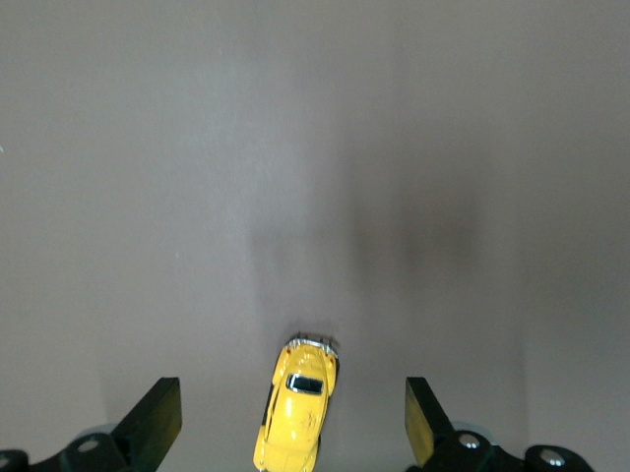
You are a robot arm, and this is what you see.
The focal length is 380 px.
How far apart are the spot at pixel <473, 421> and the spot at pixel <333, 122> in real space, point to point? Answer: About 25.5cm.
camera to the spot at pixel <473, 421> distance pls Answer: Maybe 30.0cm.
At what distance from the camera does the spot at pixel <214, 347> appear? Answer: The spot at pixel <214, 347> sits about 29.0cm away.
Does the spot at pixel <333, 122> sit beyond the 20cm mark from the camera? Return a boolean. Answer: true
Is the spot at pixel <535, 53> nearer the camera than the spot at pixel <422, 433> is? Return a boolean. Answer: false
the depth at the spot at pixel <366, 355>? Answer: 29.3cm.
